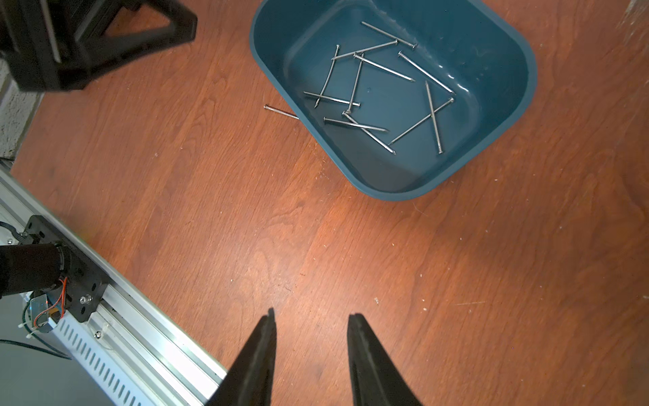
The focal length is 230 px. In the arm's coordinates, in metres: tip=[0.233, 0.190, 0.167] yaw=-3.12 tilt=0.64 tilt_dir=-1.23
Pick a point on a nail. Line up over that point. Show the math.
Nail: at (281, 112)
Spot straight below the gripper: (348, 270)
Gap right in the image ≈ -0.080 m
Gap up in the image ≈ 0.176 m
Image right, in the arm's axes = (cos(yaw), sin(yaw)) = (cos(-3.12), sin(-3.12)) = (-1.000, -0.022)
Image up, in the arm's axes = (-sin(yaw), cos(yaw)) = (0.022, -1.000)
Move = gap right × image right + gap up × image up = -0.080 × (-1.000, -0.022) + 0.176 × (0.022, -1.000) = (0.084, -0.174) m
New position = tip + move = (0.233, 0.190) + (0.084, -0.174) = (0.317, 0.016) m
Distance to move = √(0.084² + (-0.174)²) = 0.193 m
Lined up before moving (within 0.02 m)? 0.193 ≥ 0.02, so no
